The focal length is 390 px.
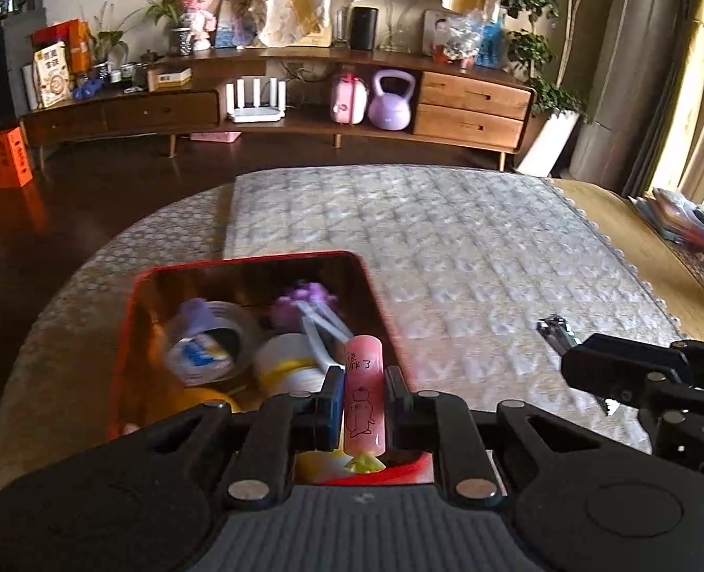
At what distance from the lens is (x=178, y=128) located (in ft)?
4.945

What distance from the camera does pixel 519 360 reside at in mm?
322

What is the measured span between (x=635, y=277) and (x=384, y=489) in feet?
1.764

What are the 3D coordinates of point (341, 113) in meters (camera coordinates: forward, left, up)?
(1.533, 0.047, 0.726)

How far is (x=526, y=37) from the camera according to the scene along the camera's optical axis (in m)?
1.412

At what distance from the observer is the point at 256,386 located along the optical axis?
0.258m

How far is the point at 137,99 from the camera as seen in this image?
1.375m

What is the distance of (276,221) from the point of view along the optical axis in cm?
43.7

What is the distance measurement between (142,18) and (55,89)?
1.867 ft

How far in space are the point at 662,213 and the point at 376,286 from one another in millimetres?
604

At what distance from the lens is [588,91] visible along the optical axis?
1537 millimetres

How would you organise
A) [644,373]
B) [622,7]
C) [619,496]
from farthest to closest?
[622,7] → [644,373] → [619,496]

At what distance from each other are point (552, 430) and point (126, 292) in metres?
0.388

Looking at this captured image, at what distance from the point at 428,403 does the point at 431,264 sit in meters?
0.320

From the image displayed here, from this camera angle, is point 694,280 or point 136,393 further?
point 694,280

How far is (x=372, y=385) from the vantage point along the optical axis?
14.0cm

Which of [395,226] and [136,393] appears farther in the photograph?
[395,226]

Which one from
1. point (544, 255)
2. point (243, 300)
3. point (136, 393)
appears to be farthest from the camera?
point (544, 255)

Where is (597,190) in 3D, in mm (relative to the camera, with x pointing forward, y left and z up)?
(630, -475, 186)

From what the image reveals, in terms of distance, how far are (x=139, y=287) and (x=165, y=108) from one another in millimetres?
1544

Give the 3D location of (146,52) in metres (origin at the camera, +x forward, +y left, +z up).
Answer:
(1.506, 1.056, 1.180)

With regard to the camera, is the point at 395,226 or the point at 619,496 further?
the point at 395,226

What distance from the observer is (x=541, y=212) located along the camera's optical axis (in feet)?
1.741
